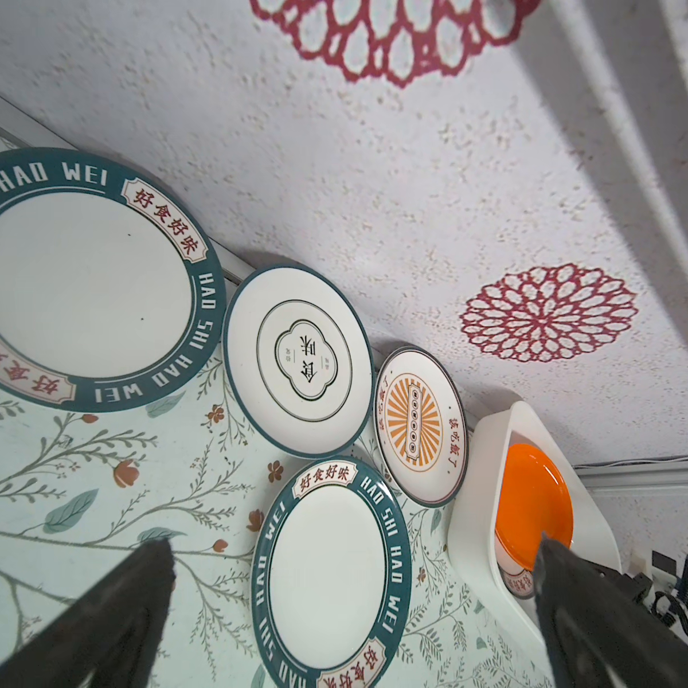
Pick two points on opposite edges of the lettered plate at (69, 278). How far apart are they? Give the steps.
Real size ≈ 17.6 cm
Edge pixels: (38, 402), (96, 156)
Size in pixels = √((96 - 38)² + (402 - 156)²) = 253 px
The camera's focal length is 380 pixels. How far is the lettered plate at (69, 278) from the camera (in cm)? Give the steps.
Depth = focal length · real size / size in pixels = 380 · 17.6 / 253 = 26.4 cm
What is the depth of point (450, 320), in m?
0.45
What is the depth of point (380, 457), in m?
0.43
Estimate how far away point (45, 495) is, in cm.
23.3
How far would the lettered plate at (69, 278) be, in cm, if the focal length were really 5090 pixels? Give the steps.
Depth = focal length · real size / size in pixels = 5090 · 17.6 / 253 = 354.1 cm
